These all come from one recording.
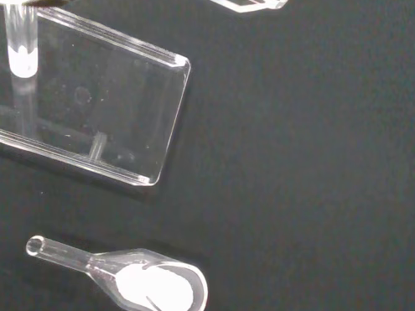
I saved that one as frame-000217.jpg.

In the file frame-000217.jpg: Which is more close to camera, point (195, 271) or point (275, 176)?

point (195, 271)

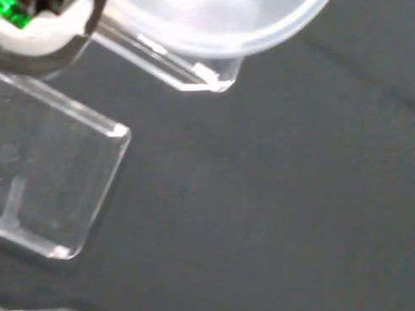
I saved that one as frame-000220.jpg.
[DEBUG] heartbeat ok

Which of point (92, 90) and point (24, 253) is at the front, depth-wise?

point (24, 253)

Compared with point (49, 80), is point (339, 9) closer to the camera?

no

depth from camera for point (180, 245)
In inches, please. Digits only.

13.2

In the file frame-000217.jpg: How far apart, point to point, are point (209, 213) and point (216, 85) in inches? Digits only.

3.6

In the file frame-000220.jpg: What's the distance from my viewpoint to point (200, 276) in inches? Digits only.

13.1

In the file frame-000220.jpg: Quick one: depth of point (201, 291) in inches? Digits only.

13.0

